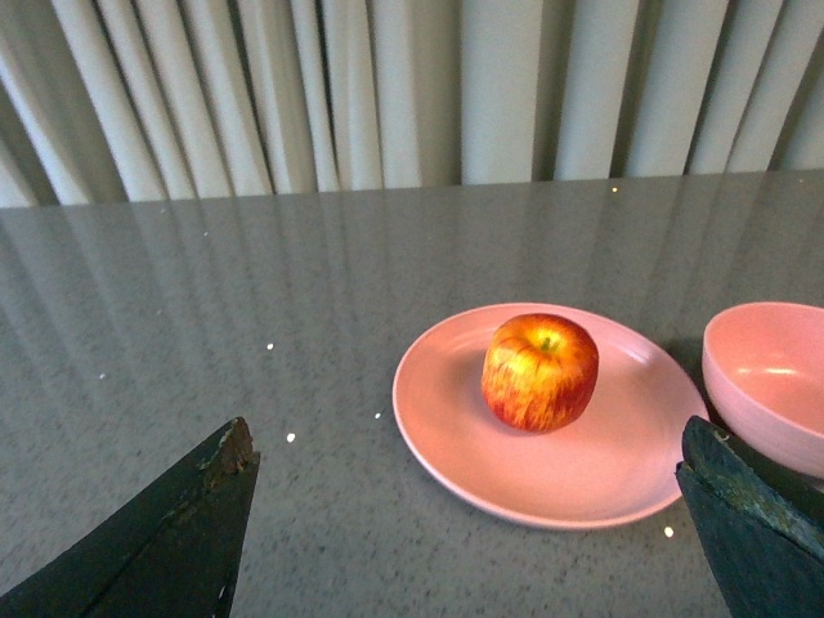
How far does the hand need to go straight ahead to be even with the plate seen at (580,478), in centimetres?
13.6 centimetres
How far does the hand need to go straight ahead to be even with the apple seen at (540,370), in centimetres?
15.8 centimetres
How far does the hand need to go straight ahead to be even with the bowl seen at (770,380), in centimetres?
21.0 centimetres
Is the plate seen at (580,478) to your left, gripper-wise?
No
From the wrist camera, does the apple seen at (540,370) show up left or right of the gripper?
Right
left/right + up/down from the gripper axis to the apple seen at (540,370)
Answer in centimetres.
6.4 centimetres right, then 10.2 centimetres down
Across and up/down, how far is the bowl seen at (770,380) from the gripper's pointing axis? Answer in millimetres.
244 millimetres right, then 149 millimetres down
